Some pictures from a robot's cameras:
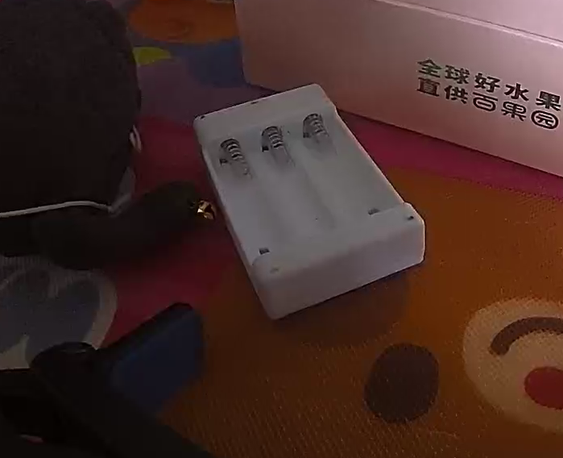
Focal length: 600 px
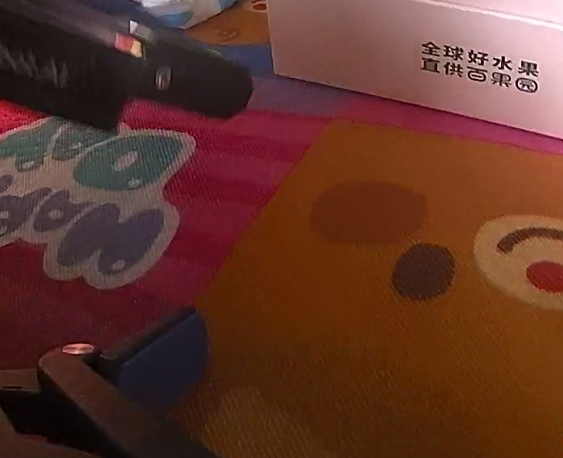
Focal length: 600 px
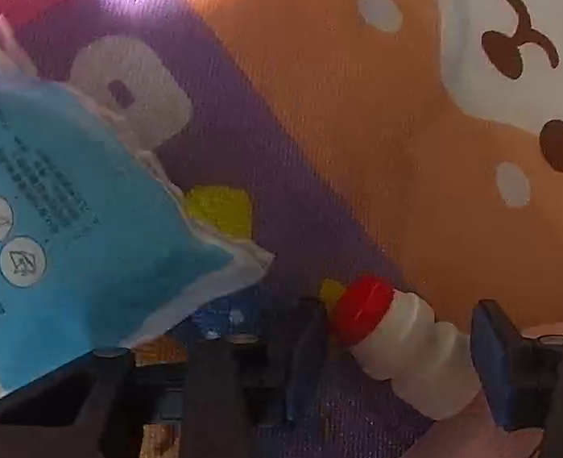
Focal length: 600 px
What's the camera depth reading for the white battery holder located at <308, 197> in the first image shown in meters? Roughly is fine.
0.17 m
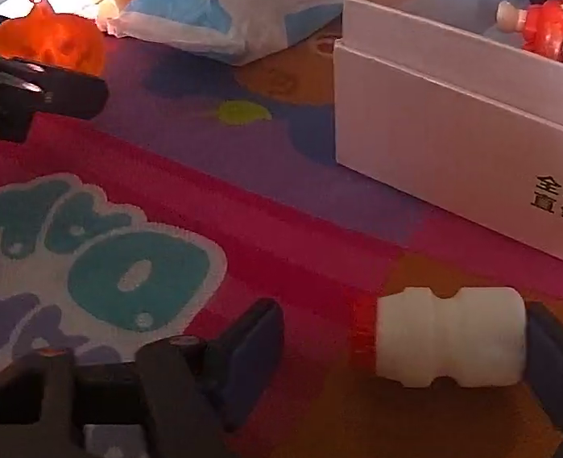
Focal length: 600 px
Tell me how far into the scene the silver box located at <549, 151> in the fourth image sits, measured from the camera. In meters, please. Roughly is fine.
0.16 m
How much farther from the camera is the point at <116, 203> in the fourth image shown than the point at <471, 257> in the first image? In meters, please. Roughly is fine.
0.05 m
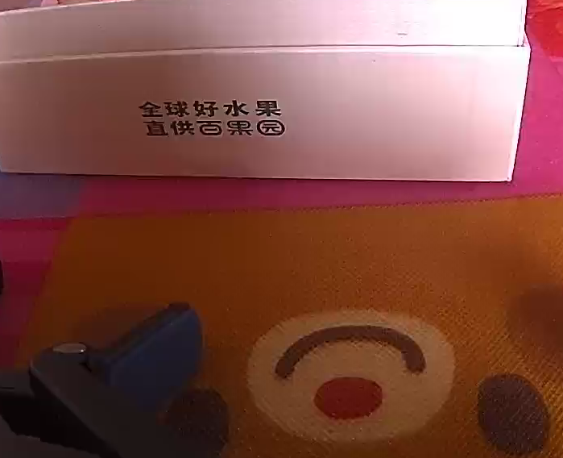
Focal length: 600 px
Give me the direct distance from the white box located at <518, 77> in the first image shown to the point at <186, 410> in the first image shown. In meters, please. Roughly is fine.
0.13 m
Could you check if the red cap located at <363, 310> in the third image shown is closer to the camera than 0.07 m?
no
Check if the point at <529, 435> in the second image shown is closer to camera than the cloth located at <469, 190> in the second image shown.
yes
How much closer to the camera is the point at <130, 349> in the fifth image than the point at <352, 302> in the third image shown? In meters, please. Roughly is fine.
0.06 m
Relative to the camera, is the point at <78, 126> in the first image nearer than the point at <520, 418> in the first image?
no
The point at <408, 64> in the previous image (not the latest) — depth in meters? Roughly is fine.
0.17 m
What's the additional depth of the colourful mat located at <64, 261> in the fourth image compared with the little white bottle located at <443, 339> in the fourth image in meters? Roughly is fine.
0.06 m
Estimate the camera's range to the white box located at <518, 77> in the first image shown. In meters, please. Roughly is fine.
0.17 m
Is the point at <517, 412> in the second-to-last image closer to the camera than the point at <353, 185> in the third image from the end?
yes
